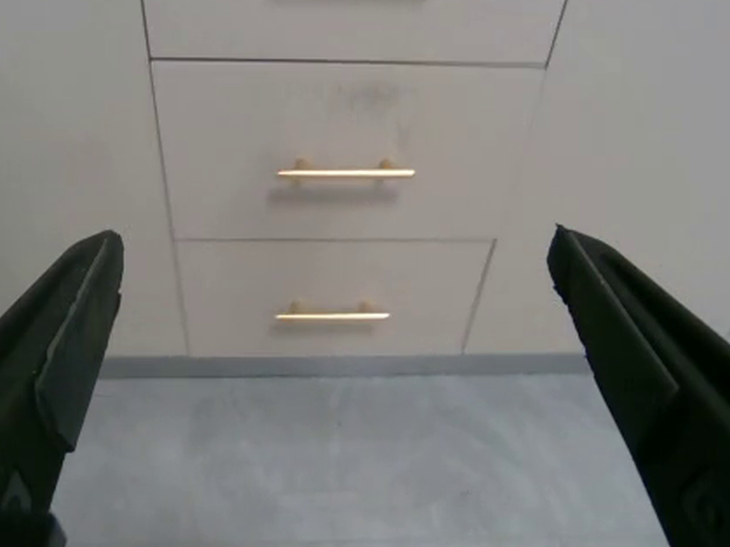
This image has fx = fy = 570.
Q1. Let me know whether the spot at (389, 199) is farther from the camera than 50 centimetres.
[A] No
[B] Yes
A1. B

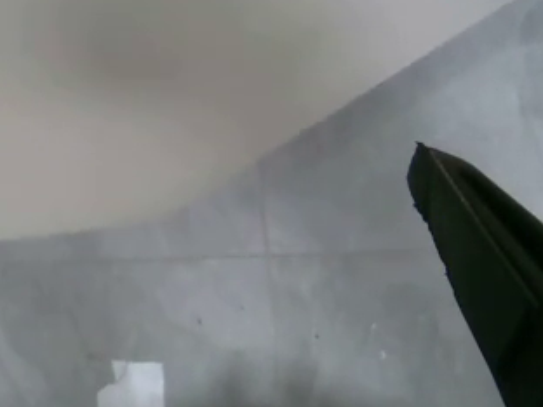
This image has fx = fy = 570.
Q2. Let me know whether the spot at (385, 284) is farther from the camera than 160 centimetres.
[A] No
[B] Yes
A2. A

